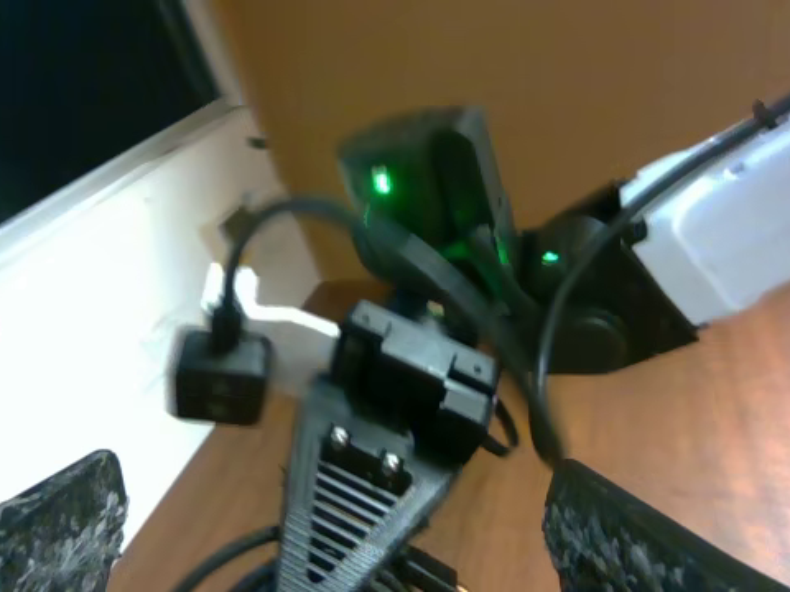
1. What lateral correction lines the TCP up with the plug at 221,377 in millimetres? A rough figure will do.
It's 50 millimeters to the left.
2. camera to the plug at 221,377 distance pls
[millimetres] A rough figure will do.
Roughly 221 millimeters from the viewpoint.
